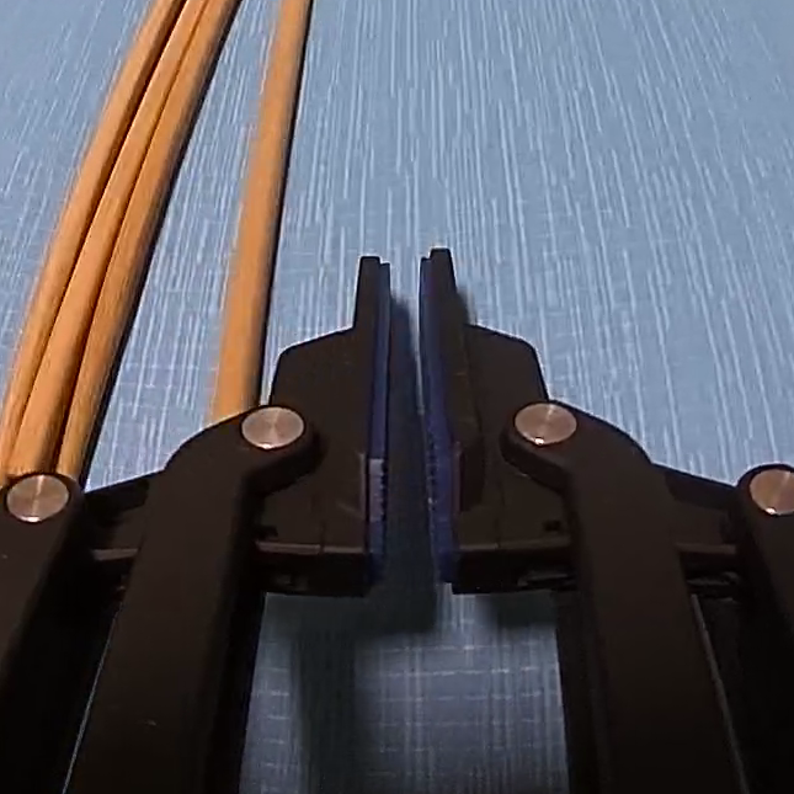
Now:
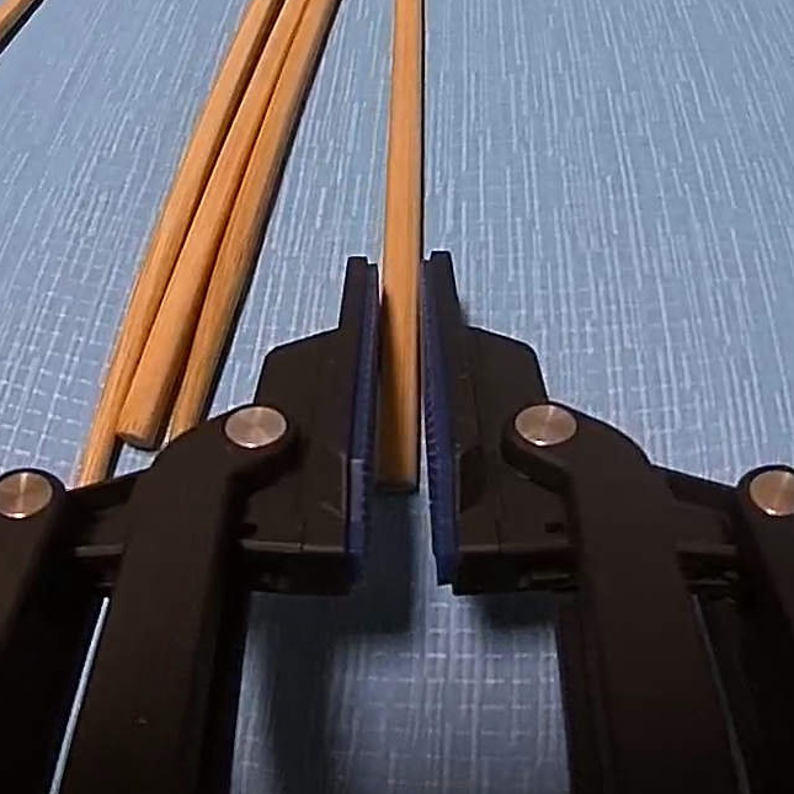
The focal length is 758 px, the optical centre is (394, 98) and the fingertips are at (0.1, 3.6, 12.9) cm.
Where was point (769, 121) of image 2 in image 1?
[674, 126]
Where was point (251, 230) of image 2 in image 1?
[133, 266]
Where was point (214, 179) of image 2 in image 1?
[100, 213]
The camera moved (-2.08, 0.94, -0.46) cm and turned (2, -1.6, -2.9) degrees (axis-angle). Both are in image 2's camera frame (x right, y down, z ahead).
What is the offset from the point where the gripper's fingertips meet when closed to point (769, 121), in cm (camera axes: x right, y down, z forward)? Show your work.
In image 1: (674, 126)
Lens distortion: too large to triangulate
Depth: about 15.2 cm
Right of the camera: about 8.2 cm
Down from the camera: about 0.5 cm
Offset = (right, down, depth) - fingertips = (8.2, 0.5, 15.2) - (0.1, 3.6, 12.9) = (8.1, -3.1, 2.3) cm
Would the fingertips close on that exact spot? no
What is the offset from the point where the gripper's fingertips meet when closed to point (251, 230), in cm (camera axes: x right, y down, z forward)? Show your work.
In image 1: (133, 266)
Lens distortion: too large to triangulate
Depth: about 14.1 cm
Right of the camera = (x - centre x) * depth / focal length = (251 - 394) * 14.1 / 758 = -2.7 cm
Down from the camera = (y - centre y) * depth / focal length = (230 - 98) * 14.1 / 758 = 2.5 cm
Offset = (right, down, depth) - fingertips = (-2.7, 2.5, 14.1) - (0.1, 3.6, 12.9) = (-2.8, -1.1, 1.2) cm
Would the fingertips close on that exact spot? maybe
